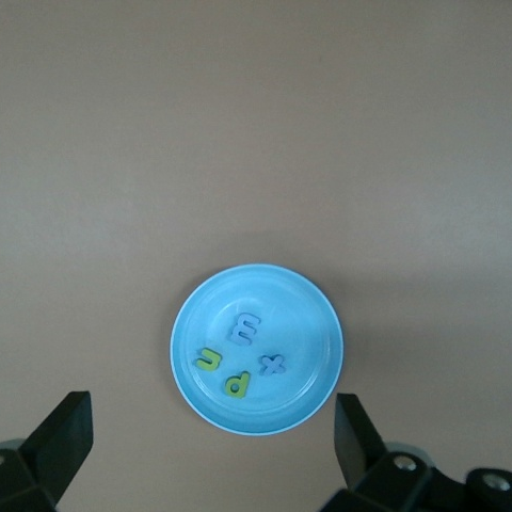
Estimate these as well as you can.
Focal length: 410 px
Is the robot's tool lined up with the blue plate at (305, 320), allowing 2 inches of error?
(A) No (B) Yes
(A) No
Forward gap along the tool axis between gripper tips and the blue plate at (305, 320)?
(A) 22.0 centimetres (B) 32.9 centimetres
(B) 32.9 centimetres
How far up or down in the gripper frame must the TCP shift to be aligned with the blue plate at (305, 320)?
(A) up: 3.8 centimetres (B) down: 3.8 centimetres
(B) down: 3.8 centimetres
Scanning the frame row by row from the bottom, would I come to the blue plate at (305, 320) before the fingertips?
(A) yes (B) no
(B) no
